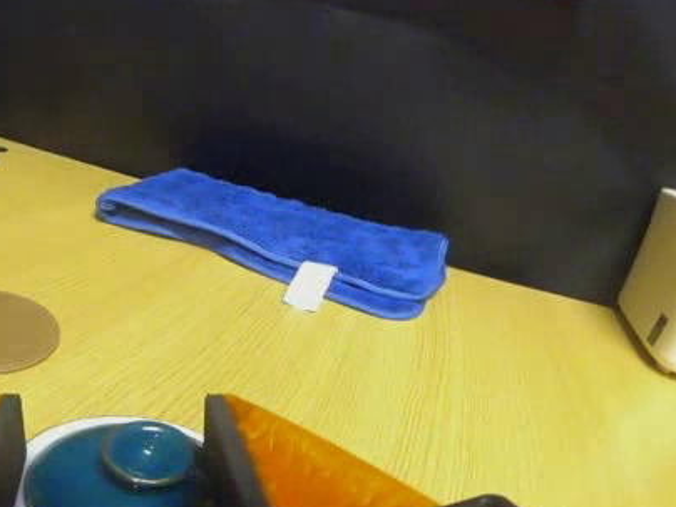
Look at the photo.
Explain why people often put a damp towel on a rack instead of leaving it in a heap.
Hanging it lets air reach more of the fabric, so it dries faster and is less likely to smell musty.
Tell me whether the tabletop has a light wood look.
Yes, the tabletop has a light, yellowish wood grain.
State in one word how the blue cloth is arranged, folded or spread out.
Folded
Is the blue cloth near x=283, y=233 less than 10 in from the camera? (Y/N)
N
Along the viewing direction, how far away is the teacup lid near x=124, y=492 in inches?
5.0 in from the camera.
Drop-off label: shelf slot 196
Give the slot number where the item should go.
Slot 196
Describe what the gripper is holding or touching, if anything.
The gripper's jaws are around a shiny dark blue, lid-like object with a round knob.
